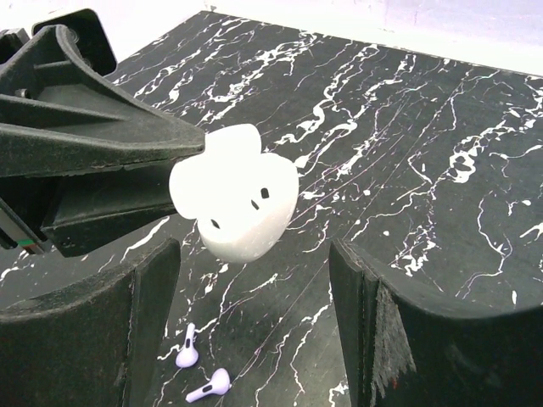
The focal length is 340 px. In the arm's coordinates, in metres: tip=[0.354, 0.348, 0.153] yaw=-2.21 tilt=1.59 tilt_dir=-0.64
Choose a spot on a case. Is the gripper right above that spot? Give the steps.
Case: at (235, 204)
Where the gripper would land: (254, 244)
Gap right in the image ≈ 0.000 m
Gap up in the image ≈ -0.003 m
Image right, in the arm's axes = (cos(yaw), sin(yaw)) = (cos(-2.21), sin(-2.21)) = (-0.597, -0.803)
Image up, in the arm's axes = (-sin(yaw), cos(yaw)) = (0.803, -0.597)
Move = gap right × image right + gap up × image up = 0.000 × (-0.597, -0.803) + (-0.003) × (0.803, -0.597) = (-0.002, 0.002) m
Goal = tip + move = (0.354, 0.348) + (-0.002, 0.002) = (0.352, 0.350) m
Distance to move = √((-0.002)² + 0.002²) = 0.003 m
Lined up (within 0.02 m)? 0.003 < 0.02, so yes
